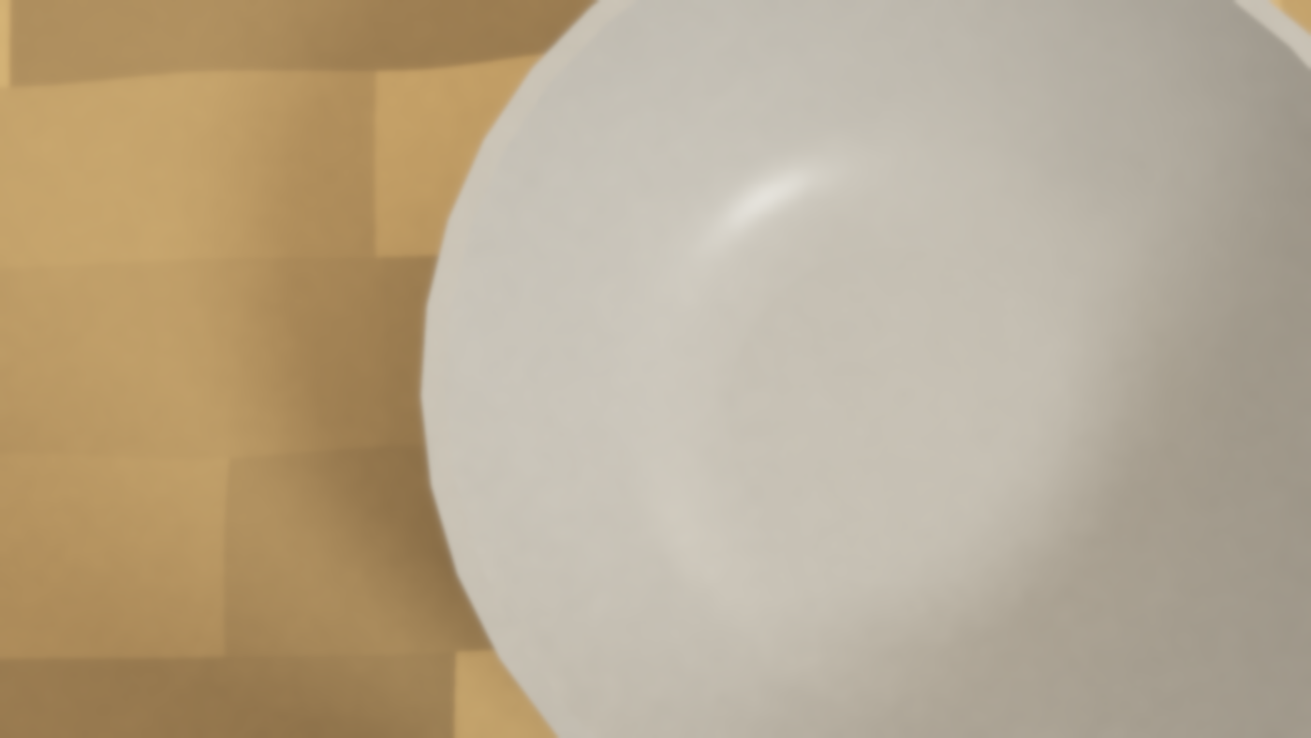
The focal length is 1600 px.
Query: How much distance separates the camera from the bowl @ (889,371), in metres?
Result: 0.239 m
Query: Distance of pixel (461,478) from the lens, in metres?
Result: 0.199 m
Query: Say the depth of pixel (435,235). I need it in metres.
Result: 0.247 m
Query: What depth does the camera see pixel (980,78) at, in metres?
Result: 0.233 m
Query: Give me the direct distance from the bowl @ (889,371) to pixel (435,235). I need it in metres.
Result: 0.072 m
